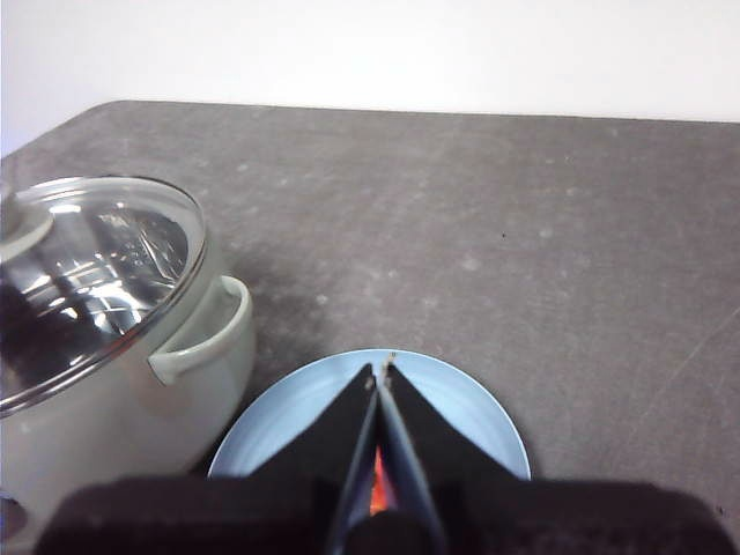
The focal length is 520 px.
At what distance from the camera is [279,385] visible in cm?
38.1

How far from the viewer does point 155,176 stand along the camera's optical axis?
715mm

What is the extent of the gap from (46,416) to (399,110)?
0.660 meters

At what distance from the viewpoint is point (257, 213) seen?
2.012 ft

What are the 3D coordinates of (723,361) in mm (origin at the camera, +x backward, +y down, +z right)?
(-382, 62, 251)

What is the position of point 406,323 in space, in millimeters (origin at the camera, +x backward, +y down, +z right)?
(-448, 41, 23)

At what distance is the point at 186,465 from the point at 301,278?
22.1 centimetres

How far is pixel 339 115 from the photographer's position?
81.0 centimetres

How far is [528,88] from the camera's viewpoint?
0.719 metres

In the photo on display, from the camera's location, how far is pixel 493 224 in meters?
0.542

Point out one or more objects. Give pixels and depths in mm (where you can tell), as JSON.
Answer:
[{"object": "pumpkin", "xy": [378, 487]}, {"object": "blue plate", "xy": [279, 422], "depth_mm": 375}]

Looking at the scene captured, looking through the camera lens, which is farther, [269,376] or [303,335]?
[303,335]

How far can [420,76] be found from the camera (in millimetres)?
760

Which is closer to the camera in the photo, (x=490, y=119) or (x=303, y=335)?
(x=303, y=335)

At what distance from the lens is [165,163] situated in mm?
745

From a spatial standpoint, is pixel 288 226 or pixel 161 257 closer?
pixel 161 257

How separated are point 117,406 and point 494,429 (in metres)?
0.228

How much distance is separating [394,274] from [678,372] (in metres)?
0.246
